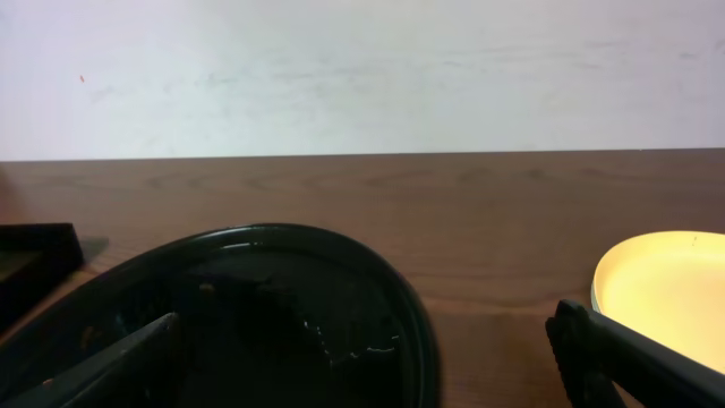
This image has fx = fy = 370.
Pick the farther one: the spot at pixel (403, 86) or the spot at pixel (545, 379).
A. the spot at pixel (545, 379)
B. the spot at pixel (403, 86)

B.

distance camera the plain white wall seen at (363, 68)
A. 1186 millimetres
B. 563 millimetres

B.

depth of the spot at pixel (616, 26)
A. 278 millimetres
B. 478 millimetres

B.

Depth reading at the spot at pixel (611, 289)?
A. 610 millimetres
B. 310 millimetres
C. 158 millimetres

B.

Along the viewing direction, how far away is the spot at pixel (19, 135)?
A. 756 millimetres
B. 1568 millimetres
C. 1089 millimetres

A.

